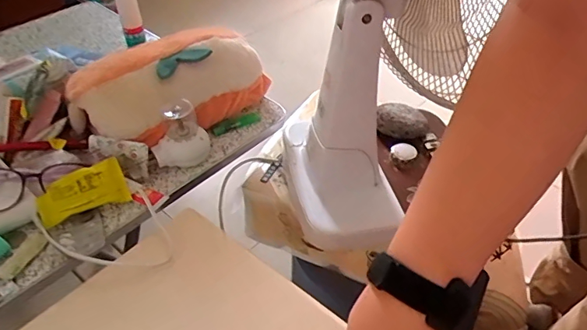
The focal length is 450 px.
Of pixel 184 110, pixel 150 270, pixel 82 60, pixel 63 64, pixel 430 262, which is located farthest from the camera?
pixel 82 60

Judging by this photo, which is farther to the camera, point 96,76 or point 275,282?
point 96,76

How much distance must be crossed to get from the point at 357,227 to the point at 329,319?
17.1cm

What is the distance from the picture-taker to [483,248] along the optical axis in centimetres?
29.7

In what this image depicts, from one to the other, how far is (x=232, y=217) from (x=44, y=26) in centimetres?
51.4

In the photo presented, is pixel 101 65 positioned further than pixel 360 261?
No

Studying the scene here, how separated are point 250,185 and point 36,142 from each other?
0.303 m

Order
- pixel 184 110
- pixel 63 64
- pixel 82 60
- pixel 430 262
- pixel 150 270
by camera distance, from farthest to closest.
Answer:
1. pixel 82 60
2. pixel 63 64
3. pixel 184 110
4. pixel 150 270
5. pixel 430 262

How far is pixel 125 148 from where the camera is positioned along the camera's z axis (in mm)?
581

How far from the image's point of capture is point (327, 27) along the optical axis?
7.004 ft

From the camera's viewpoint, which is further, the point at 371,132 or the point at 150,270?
the point at 371,132

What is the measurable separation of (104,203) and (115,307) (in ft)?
0.430

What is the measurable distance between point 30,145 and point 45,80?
9.9cm

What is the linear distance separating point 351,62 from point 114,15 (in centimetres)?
61.6

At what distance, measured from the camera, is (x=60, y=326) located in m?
0.461

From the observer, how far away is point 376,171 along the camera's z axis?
61.3cm

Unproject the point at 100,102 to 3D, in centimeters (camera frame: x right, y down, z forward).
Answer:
(-24.4, -7.9, 57.5)

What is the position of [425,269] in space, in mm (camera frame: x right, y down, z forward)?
(86, 69, 297)

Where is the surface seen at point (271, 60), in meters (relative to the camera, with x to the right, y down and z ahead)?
(-0.090, -0.425, 1.844)

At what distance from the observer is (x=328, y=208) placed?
61.0 centimetres

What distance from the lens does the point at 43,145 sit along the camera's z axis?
1.961 feet

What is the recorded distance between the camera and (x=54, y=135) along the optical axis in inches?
24.01

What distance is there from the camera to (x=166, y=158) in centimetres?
59.8
